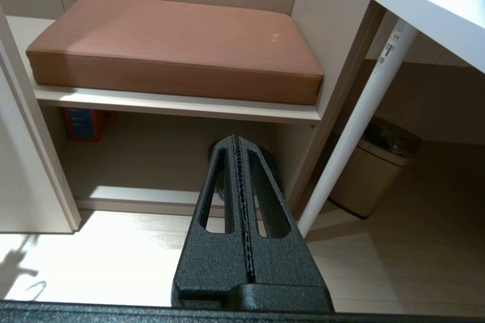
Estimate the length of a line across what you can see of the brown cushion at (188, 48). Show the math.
True size ≈ 65.5 cm
Endpoints: (38, 37), (314, 58)
Size in the image = √((314 − 38)² + (58 − 37)²) = 277 px
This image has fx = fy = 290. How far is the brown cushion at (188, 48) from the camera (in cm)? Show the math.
Distance from the camera = focal length × true size / size in the image = 290 × 65.5 / 277 = 68.6 cm
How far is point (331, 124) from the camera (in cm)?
68.9
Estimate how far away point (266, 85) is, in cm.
68.2
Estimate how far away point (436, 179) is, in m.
1.172
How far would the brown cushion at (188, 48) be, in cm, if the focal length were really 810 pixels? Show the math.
Distance from the camera = focal length × true size / size in the image = 810 × 65.5 / 277 = 191.5 cm
